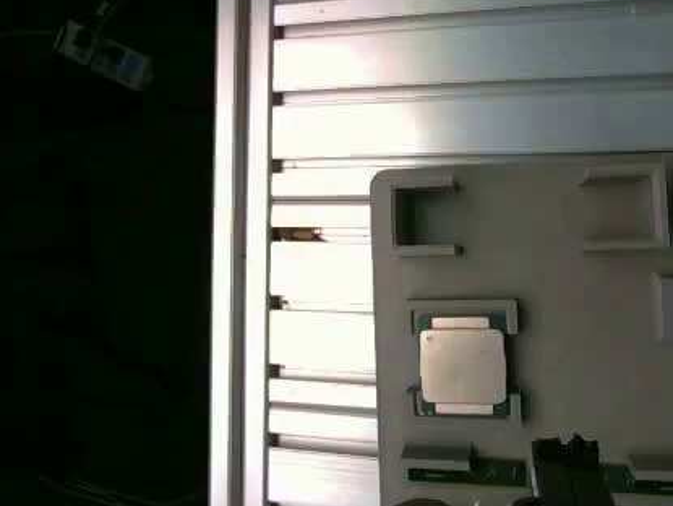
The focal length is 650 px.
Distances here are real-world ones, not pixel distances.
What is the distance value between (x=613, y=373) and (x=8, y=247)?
58.39 inches

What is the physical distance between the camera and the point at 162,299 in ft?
4.539

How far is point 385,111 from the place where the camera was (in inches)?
13.85

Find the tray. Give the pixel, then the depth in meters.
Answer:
[586, 257], 0.319 meters

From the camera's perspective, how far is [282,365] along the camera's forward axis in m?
0.370

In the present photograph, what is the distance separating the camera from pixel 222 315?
37.0 cm

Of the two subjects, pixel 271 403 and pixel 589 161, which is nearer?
pixel 589 161

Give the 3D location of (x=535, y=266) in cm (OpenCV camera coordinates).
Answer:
(10.0, 0.7, 32.5)

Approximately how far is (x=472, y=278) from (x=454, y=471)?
0.097 metres

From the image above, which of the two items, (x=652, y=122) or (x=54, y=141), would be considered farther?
(x=54, y=141)

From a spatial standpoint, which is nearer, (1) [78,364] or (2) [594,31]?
(2) [594,31]

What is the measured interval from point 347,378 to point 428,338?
0.057 metres

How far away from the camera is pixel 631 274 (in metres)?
0.314

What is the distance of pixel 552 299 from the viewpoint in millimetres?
324

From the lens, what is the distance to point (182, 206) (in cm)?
137.3

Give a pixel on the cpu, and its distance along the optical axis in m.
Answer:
(461,364), 0.323 m

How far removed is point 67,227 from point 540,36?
133.0cm

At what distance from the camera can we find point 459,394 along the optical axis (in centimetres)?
32.3

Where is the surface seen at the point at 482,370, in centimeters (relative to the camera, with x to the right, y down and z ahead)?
(7.2, 5.8, 32.0)
